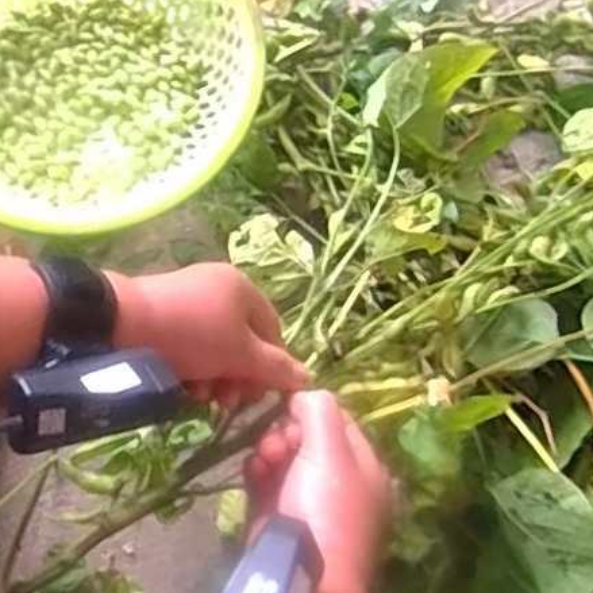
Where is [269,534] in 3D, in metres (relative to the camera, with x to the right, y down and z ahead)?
(-0.012, 0.101, 0.367)

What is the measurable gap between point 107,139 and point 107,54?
0.251 feet

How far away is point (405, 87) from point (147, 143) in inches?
9.19

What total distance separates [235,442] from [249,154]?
0.845 ft

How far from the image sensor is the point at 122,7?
723 millimetres

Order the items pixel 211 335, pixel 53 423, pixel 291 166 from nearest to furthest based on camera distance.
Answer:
pixel 53 423, pixel 211 335, pixel 291 166

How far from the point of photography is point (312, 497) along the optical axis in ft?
1.416

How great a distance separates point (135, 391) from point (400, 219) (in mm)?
266

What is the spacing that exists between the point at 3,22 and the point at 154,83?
0.140 meters

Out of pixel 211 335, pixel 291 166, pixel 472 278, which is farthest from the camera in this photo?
pixel 291 166

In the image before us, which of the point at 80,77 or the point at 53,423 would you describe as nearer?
the point at 53,423

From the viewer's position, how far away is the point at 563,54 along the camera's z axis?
0.722 meters

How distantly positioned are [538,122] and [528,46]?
64 millimetres

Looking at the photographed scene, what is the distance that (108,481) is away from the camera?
1.633 ft

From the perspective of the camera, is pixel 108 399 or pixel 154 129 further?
pixel 154 129

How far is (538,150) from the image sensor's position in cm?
73.7

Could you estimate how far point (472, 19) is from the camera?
71.3 centimetres

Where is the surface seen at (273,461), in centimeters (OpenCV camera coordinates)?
(-1.3, 8.8, 46.2)

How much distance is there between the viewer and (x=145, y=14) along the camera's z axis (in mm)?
723

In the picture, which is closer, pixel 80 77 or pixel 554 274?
pixel 554 274

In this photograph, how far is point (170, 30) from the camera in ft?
2.364

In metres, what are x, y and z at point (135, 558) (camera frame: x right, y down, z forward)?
(-0.121, 0.196, 0.642)

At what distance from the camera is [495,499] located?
57.4 centimetres
